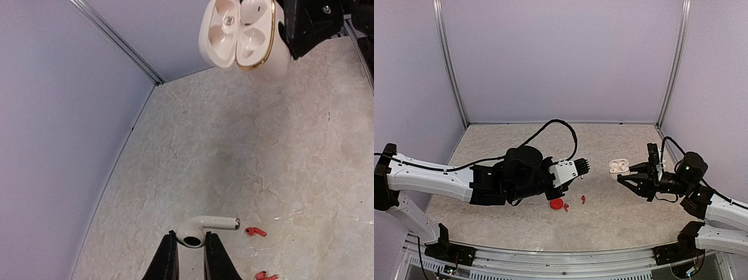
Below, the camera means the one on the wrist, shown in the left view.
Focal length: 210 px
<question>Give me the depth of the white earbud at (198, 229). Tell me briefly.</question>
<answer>Estimated at 9.1 cm.</answer>
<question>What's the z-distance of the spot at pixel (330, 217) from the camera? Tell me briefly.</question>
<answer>The camera is 22.7 cm from the spot at pixel (330, 217).</answer>
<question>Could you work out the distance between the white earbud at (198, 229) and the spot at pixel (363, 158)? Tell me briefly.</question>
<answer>Estimated: 29.7 cm.</answer>
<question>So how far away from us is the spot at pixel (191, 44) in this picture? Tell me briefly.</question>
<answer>Looks like 66.0 cm.</answer>
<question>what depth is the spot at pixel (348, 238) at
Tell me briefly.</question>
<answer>The spot at pixel (348, 238) sits about 19.3 cm away.</answer>
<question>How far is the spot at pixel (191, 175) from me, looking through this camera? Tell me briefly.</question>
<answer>I'd estimate 43.4 cm.</answer>
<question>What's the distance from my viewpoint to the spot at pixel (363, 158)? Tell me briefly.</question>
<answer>Roughly 23.2 cm.</answer>
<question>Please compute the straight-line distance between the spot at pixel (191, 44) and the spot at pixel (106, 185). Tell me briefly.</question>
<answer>Around 56.2 cm, point to point.</answer>
